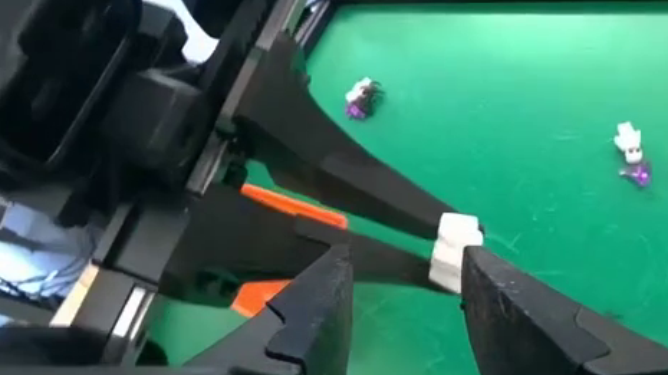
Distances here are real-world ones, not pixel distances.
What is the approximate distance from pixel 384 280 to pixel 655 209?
0.307 meters

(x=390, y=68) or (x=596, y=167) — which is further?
(x=390, y=68)

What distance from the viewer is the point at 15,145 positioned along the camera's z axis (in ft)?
0.333

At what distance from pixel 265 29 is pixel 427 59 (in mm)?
424

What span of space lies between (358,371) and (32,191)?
1.084 ft

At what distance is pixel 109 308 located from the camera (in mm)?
129

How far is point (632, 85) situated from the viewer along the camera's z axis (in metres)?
0.389

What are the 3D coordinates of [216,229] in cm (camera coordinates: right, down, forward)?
(-2.9, 1.0, 11.9)

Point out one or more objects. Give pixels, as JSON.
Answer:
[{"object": "trinket", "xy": [456, 252]}]

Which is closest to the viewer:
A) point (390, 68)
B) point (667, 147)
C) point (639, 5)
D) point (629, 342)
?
point (629, 342)

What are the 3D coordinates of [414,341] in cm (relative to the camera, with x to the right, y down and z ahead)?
(6.8, 12.8, 38.5)

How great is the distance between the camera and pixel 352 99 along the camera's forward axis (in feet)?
1.800

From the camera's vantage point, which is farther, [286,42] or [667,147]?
[667,147]

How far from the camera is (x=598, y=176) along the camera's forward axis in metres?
0.368

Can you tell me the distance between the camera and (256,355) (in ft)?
0.200

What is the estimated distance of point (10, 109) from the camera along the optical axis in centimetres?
9.5

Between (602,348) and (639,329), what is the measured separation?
31.1 centimetres

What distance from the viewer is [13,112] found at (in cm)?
9.6
